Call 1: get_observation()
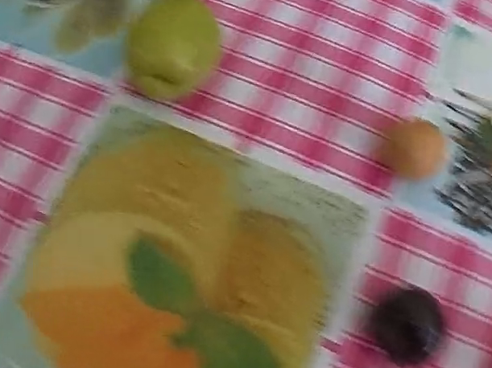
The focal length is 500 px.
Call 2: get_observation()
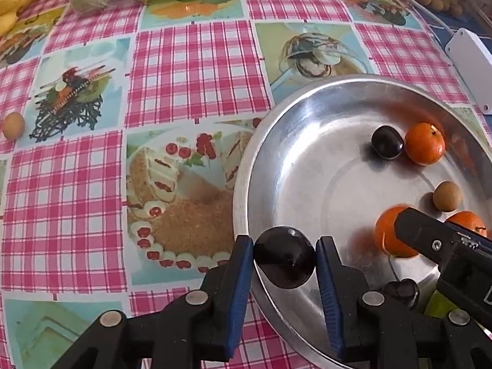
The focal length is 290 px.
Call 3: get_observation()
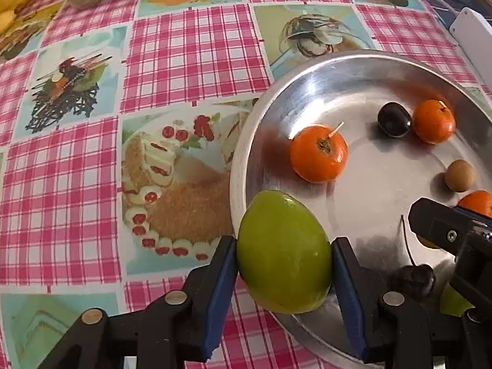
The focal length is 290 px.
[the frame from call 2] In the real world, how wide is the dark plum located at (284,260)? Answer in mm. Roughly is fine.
Best guess: 23 mm.
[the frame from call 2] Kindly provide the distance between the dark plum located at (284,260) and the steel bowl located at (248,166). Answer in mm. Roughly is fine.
The distance is about 74 mm.
